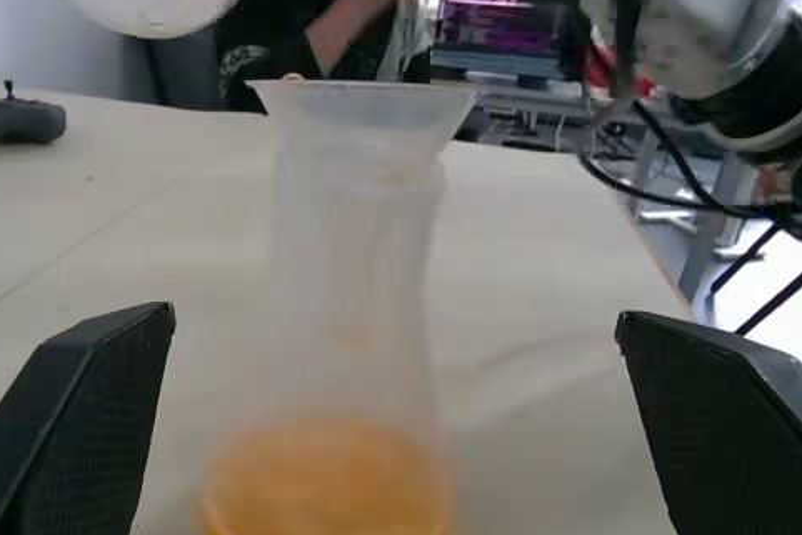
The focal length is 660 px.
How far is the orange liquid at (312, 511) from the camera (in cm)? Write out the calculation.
Actual span ≈ 8.3 cm
Edges: (202, 511), (447, 511)
Apparent span = 447 − 202 = 245 px
Distance from the camera = focal length × actual span / apparent span = 660 × 8.3 / 245 = 22.4 cm
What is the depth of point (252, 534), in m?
0.209
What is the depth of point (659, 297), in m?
0.411
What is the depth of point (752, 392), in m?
0.069
